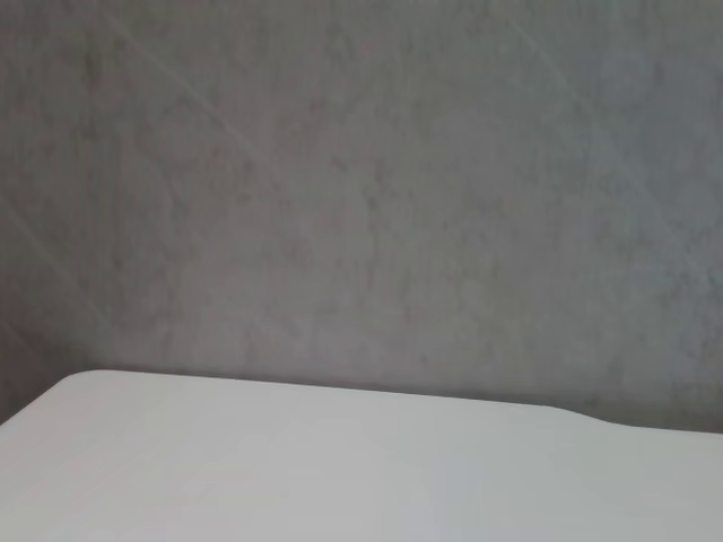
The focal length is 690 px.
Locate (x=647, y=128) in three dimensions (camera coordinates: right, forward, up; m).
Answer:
(0.208, 0.492, 0.103)

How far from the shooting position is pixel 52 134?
55.5cm

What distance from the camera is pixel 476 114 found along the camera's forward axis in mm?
504

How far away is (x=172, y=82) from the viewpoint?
52.8cm

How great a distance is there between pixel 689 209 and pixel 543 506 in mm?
240

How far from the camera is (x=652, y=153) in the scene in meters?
0.497

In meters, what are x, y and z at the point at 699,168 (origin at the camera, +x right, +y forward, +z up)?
(0.247, 0.496, 0.075)

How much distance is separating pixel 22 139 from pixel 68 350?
18.9 cm

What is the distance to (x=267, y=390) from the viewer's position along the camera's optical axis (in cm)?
59.3

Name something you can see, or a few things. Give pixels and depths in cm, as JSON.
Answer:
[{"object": "table", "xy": [339, 463], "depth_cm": 48.8}]

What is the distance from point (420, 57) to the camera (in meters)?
0.496

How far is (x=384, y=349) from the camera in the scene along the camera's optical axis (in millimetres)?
579

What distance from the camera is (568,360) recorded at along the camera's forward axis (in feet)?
1.837

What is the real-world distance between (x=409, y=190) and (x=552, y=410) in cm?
21.3

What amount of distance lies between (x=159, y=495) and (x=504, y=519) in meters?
0.220
